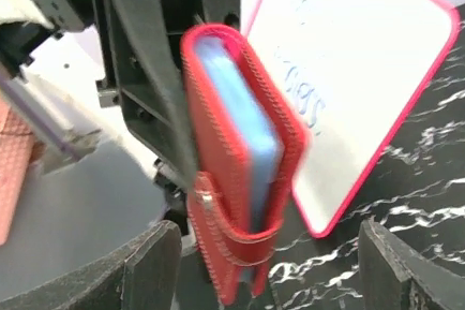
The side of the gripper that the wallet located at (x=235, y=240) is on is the left.
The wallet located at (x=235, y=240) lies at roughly 6.9 inches from the camera.
